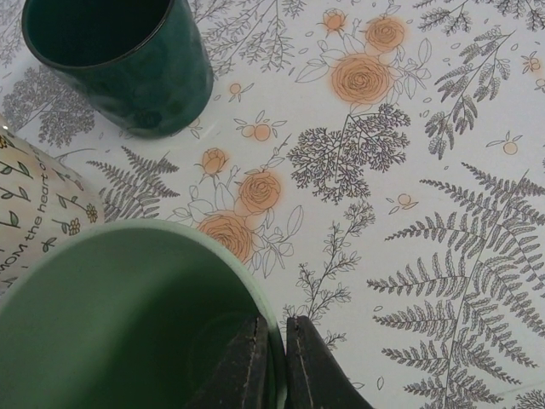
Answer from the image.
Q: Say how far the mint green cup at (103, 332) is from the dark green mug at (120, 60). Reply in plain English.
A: The segment joining the mint green cup at (103, 332) and the dark green mug at (120, 60) has a length of 12.8 cm.
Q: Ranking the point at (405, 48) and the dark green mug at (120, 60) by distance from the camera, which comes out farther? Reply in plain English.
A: Depth comparison of the point at (405, 48) and the dark green mug at (120, 60): the farther is the point at (405, 48).
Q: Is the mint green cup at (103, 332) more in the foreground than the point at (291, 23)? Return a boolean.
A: True
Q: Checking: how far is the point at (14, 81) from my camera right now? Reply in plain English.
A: The distance between the lens and the point at (14, 81) is 30.1 cm.
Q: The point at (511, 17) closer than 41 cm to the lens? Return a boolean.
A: True
